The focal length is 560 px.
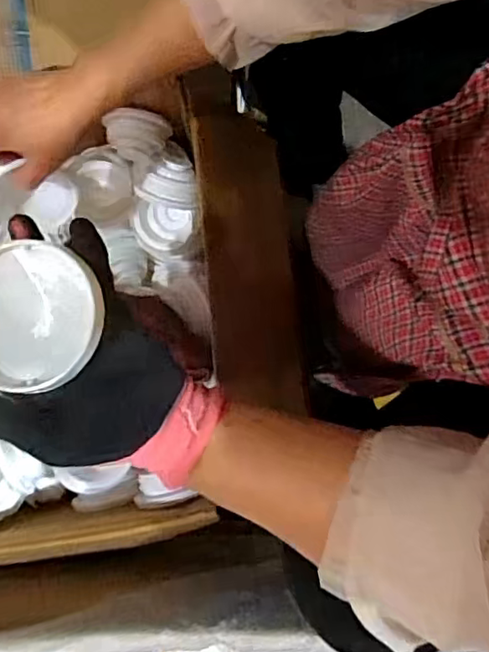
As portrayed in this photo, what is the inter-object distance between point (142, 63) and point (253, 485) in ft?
0.999

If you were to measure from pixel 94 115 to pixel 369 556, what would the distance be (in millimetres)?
349

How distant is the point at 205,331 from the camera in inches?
22.76

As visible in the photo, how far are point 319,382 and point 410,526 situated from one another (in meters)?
0.407

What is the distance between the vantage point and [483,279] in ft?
1.408

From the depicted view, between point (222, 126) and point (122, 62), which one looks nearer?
point (122, 62)

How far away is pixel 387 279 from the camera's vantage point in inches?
22.97

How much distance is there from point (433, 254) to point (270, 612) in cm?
33.2

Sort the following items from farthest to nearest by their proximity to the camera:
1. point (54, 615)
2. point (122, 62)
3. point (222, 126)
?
point (222, 126) → point (54, 615) → point (122, 62)

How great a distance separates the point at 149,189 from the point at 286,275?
0.833 ft

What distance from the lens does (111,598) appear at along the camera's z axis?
55.2 cm

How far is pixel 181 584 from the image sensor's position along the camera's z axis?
56.3 centimetres

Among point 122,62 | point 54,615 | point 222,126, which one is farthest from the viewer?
point 222,126

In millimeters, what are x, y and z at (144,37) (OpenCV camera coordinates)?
(-77, -221, 380)

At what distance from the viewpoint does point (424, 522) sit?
12.93 inches

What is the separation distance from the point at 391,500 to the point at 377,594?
55 mm

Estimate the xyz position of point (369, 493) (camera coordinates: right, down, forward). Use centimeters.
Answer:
(6.6, 8.5, 33.5)

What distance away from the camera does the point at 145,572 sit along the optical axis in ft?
1.978

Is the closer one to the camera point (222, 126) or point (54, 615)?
point (54, 615)

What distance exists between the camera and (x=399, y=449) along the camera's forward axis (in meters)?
0.358

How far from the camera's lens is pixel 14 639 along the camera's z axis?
49.9 cm

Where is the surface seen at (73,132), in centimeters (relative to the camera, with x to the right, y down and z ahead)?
(-13.8, -15.8, 41.3)
